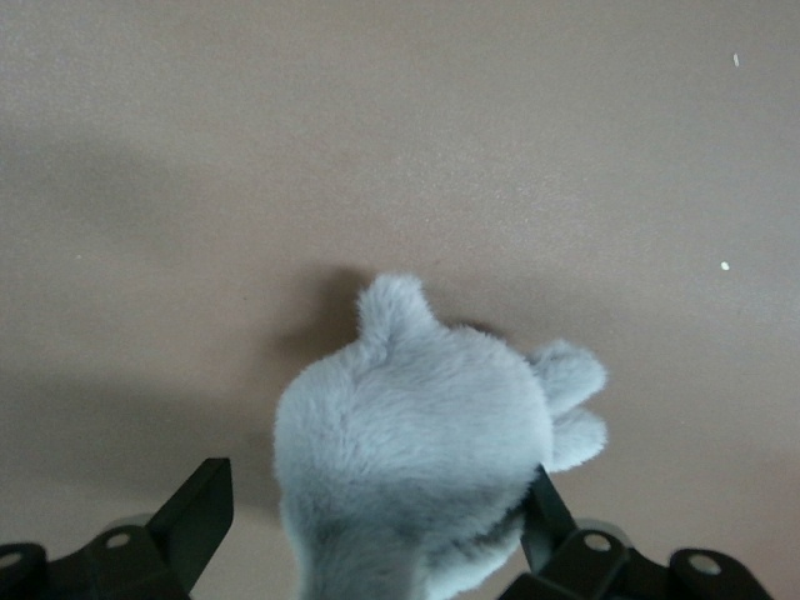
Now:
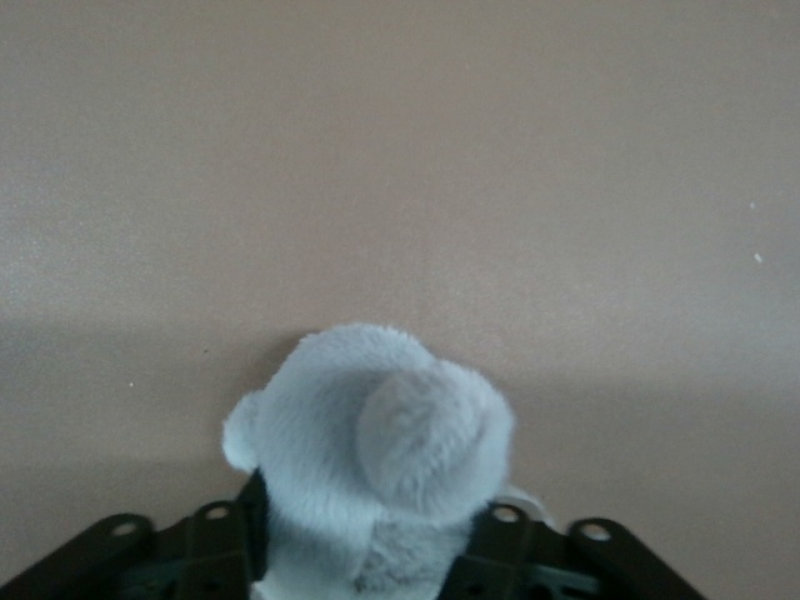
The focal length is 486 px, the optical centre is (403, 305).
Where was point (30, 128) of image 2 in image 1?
out of view
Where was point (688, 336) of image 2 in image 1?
[635, 129]
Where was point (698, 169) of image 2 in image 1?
out of view
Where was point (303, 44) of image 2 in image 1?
out of view
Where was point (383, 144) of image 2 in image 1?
out of view
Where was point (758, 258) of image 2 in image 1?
[737, 59]
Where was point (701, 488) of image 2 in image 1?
[603, 294]
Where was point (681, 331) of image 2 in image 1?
[630, 121]
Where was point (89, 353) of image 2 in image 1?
out of view
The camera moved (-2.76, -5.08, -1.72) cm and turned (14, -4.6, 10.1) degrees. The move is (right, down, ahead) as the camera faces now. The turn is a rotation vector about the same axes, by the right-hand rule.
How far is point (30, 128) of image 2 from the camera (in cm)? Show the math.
Match in image 1: out of view, so can't triangulate
Depth by eye ≈ 15.9 cm
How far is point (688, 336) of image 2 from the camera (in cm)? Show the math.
Match in image 1: (635, 129)
Lens distortion: small
Corrected for the turn = (635, 129) rotated by (-14, 4.6, -10.1) degrees = (644, 211)
Shift in y = 211 - 336 = -125 px
Pixels from centre = 211 - 305 = -94 px
Depth = (focal length * move down - pixels from centre * move ahead) / shift = (486 * (-5.08) - (-94) * (-1.72)) / (-125) = (-2468.88 - 161.68) / (-125) = -2630.56 / (-125) = 21.0 cm
